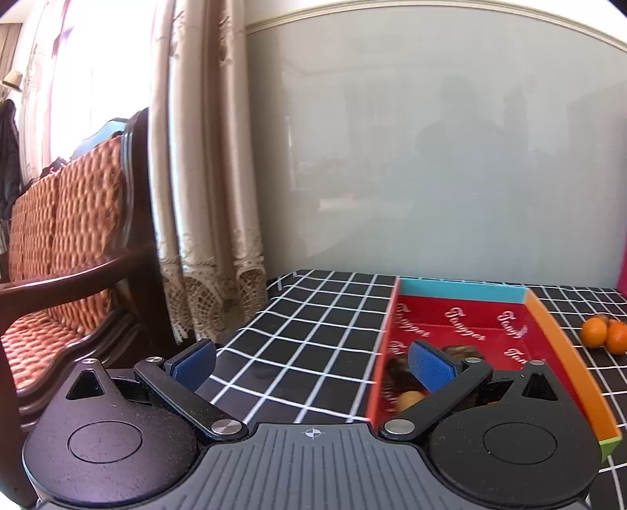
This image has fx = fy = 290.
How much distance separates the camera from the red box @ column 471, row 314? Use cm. I'd say 31.1 centimeters.
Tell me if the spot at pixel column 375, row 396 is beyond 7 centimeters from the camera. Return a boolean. true
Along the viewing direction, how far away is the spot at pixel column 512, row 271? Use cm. 46.1 centimeters or so.
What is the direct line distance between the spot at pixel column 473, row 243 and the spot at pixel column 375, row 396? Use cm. Around 42.7 centimeters, point to point.
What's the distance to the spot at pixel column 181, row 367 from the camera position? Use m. Roughly 0.094 meters.
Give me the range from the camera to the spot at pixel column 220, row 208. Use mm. Roughly 539 millimeters from the viewpoint.
